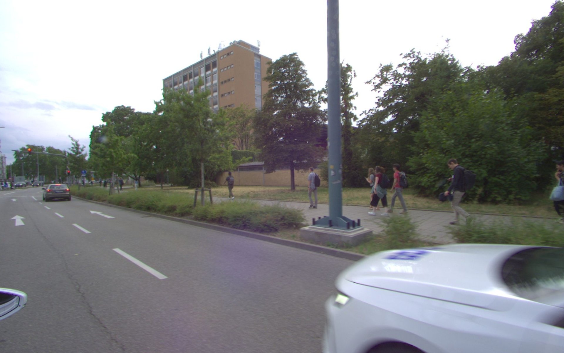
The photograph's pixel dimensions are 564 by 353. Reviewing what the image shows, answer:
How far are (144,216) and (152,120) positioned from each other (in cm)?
2281

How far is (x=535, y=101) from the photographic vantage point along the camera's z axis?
686 inches

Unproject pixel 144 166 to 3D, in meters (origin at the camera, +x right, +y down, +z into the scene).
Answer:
(-15.91, -1.70, 33.19)

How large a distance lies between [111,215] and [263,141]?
40.3 ft

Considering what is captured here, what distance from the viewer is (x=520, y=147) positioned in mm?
11208

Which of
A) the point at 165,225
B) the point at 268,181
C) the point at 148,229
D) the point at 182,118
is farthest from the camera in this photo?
the point at 268,181

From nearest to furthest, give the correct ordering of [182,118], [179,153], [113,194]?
1. [182,118]
2. [113,194]
3. [179,153]

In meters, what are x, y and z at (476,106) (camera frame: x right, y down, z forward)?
(8.19, -3.05, 12.19)

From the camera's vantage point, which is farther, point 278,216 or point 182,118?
point 182,118

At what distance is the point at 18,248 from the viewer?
6654 mm

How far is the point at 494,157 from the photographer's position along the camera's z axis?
1173 centimetres

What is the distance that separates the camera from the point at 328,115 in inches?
276

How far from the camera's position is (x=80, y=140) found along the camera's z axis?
106ft

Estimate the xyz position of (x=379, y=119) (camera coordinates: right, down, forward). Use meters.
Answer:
(7.40, -4.55, 21.85)

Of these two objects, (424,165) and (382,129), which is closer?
(424,165)

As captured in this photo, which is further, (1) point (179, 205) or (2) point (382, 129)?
(2) point (382, 129)

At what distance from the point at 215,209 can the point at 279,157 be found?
1711cm

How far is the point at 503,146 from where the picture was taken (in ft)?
38.3

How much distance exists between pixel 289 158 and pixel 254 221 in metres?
15.3

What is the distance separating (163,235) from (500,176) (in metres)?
12.9

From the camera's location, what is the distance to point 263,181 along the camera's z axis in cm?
4043

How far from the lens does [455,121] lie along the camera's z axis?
12.1 metres

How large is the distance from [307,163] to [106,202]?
589 inches
